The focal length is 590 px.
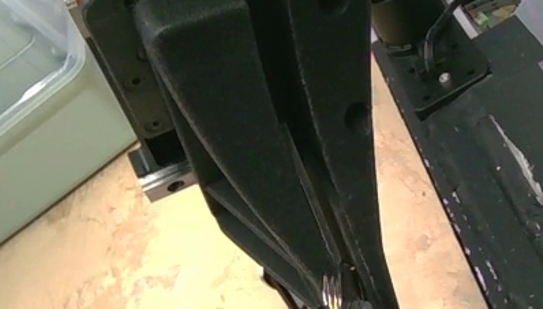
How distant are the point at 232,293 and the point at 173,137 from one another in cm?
30.3

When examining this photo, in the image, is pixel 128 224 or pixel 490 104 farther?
pixel 128 224

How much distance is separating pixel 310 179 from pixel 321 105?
0.070ft

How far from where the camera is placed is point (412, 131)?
1.542ft

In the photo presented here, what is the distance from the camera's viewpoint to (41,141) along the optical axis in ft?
2.188

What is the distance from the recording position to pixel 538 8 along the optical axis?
1.535ft

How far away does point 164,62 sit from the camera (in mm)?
126

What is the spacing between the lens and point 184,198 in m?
0.596

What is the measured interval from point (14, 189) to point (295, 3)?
63.7cm

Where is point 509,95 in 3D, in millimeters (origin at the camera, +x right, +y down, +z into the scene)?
(181, -46, 430)

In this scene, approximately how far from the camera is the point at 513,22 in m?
0.473

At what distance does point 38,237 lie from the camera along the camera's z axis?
0.711 m

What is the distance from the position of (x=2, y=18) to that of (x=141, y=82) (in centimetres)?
51.2

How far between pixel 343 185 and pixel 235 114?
3.5cm

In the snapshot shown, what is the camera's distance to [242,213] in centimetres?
18.4

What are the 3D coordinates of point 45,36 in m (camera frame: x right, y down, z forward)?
(-0.215, -0.112, 0.633)

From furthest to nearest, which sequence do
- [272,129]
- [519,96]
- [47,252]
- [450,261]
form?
[47,252] > [519,96] > [450,261] > [272,129]

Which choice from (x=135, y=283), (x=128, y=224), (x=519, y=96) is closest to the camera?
(x=519, y=96)

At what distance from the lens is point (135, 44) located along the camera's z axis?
139mm

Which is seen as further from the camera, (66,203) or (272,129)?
(66,203)

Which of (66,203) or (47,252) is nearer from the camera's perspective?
(47,252)

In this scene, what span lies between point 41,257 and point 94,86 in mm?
196

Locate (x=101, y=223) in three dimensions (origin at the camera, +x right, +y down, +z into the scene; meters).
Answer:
(-0.175, 0.075, 0.654)
